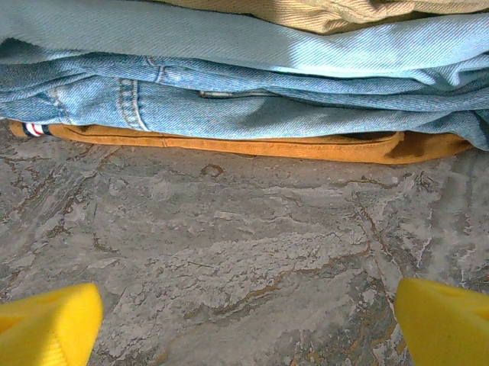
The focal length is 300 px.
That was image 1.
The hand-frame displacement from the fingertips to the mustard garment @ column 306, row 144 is 40 mm to the right, 11 mm up and 119 mm forward.
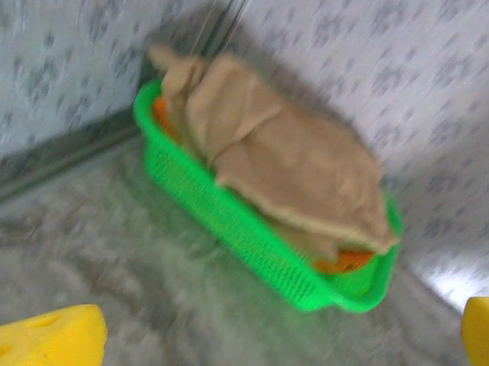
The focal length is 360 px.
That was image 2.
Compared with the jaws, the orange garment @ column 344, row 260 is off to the right.
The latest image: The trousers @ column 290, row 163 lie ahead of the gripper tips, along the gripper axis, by 332 mm.
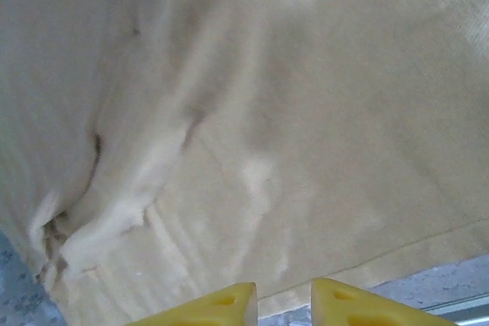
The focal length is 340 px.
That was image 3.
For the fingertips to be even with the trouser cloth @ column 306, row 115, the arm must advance 102 mm.
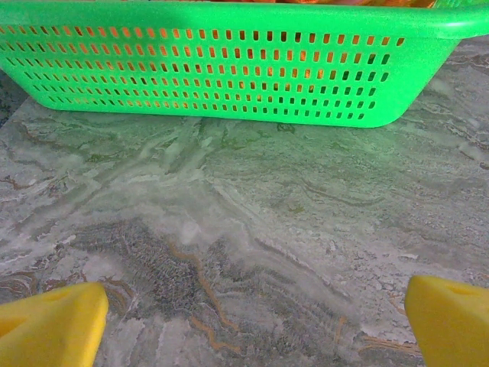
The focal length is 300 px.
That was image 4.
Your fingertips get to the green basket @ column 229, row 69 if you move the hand 14 mm to the left, 56 mm up and 122 mm forward.
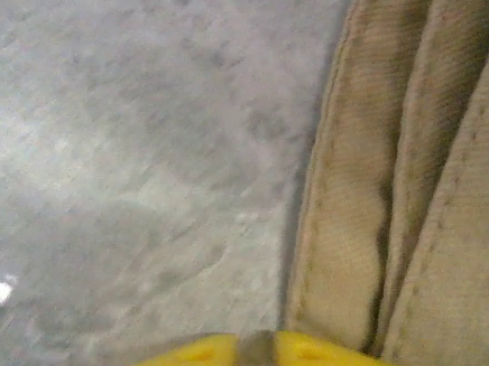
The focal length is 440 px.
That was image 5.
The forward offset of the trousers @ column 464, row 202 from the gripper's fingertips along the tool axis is 13 mm.
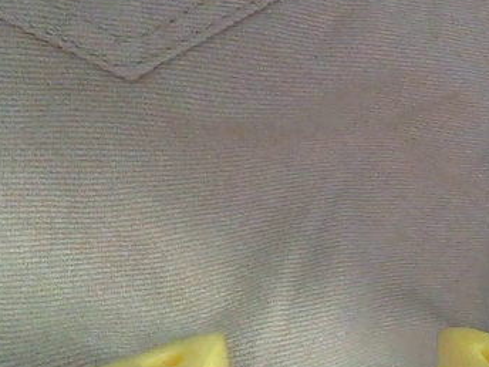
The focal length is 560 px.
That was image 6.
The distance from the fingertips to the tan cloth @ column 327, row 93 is 85 mm.
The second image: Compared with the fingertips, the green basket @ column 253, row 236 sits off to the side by 29 mm to the left.
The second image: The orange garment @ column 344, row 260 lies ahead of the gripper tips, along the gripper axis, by 299 mm.
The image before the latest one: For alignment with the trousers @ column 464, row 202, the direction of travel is right.
